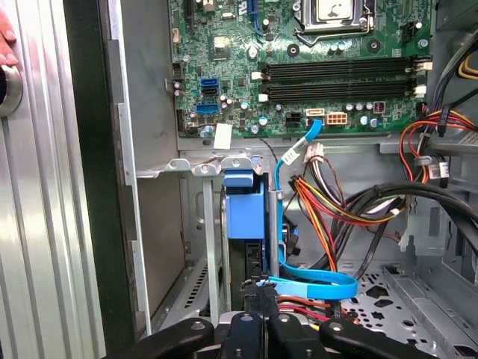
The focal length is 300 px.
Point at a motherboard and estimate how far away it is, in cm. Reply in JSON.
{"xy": [264, 67], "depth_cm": 28.8}
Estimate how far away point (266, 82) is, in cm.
29.0
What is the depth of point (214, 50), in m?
0.29
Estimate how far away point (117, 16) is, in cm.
15.2
